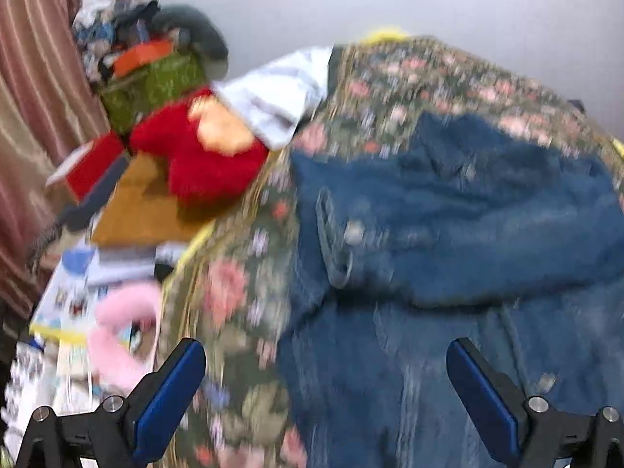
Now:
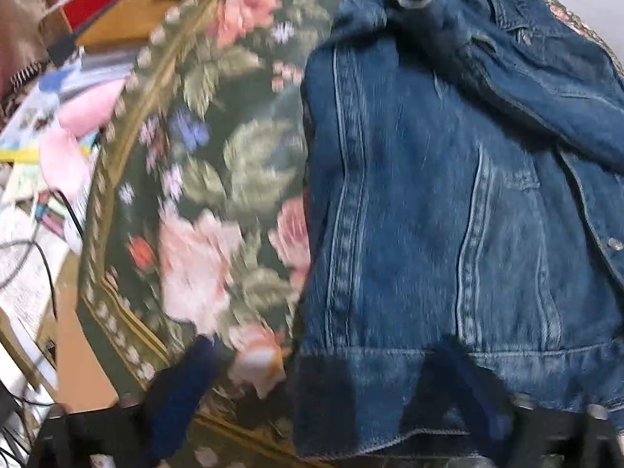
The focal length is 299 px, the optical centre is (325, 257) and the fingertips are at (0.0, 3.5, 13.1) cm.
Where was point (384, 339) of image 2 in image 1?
out of view
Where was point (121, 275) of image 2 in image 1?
[190, 464]
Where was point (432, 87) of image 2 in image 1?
[370, 323]
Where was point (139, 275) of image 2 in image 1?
[205, 467]
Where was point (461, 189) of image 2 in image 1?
[393, 403]
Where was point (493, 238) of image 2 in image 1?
[424, 424]
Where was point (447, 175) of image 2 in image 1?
[380, 400]
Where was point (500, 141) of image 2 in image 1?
[437, 333]
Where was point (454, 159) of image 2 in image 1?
[384, 388]
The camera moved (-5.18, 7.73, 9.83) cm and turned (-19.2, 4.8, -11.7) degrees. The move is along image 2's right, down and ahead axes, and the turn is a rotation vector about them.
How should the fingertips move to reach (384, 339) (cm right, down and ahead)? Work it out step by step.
Same point in image 1: out of view, so can't triangulate
Estimated depth ≈ 10.7 cm
Right of the camera = (x - centre x) · depth / focal length = (384 - 325) · 10.7 / 299 = 2.1 cm
Down from the camera = (y - centre y) · depth / focal length = (339 - 257) · 10.7 / 299 = 2.9 cm
Offset = (right, down, depth) - fingertips = (2.1, 2.9, 10.7) - (0.0, 3.5, 13.1) = (2.1, -0.6, -2.4) cm
Would the fingertips close on that exact spot? maybe
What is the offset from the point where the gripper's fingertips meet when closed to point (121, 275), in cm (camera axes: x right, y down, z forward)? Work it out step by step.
Same point in image 1: (190, 464)
Lens distortion: too large to triangulate
Estimated depth ≈ 14.2 cm
Right of the camera ≈ -11.7 cm
Down from the camera ≈ 1.0 cm
Offset = (right, down, depth) - fingertips = (-11.7, 1.0, 14.2) - (0.0, 3.5, 13.1) = (-11.7, -2.5, 1.1) cm
Would the fingertips close on that exact spot? no
